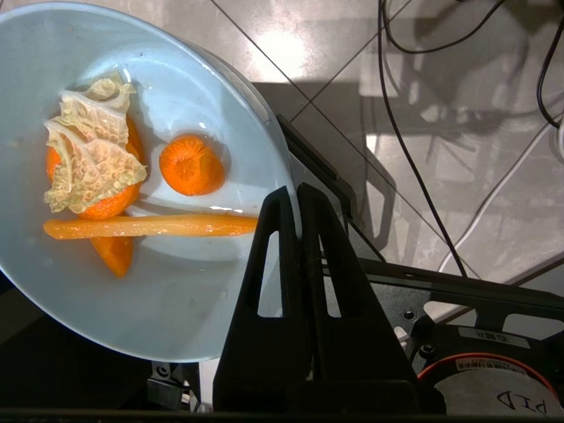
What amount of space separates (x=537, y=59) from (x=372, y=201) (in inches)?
13.98

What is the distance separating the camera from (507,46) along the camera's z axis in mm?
622

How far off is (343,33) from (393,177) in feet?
0.921

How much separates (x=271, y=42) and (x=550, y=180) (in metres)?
0.559

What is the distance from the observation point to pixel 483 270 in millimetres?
797

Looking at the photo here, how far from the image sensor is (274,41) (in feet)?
2.257

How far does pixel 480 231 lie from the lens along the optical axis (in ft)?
2.492

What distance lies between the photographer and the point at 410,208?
0.769m

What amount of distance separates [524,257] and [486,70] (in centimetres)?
37.3

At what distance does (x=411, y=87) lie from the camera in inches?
26.57

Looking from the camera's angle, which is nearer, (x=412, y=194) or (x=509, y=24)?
(x=509, y=24)

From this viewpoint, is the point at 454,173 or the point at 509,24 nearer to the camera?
the point at 509,24

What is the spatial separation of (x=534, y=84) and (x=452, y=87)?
0.125 meters

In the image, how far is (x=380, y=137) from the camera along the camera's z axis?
72.2 cm

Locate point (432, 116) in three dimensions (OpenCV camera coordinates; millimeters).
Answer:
(267, -170, 687)

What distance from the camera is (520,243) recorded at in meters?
0.755

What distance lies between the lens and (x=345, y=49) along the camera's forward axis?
0.669 m

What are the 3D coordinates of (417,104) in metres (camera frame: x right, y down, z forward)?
(0.240, -0.191, 0.684)

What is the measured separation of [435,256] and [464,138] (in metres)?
0.249

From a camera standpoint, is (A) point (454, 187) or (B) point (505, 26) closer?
(B) point (505, 26)

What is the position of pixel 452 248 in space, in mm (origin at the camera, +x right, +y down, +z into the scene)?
(341, 74, 775)
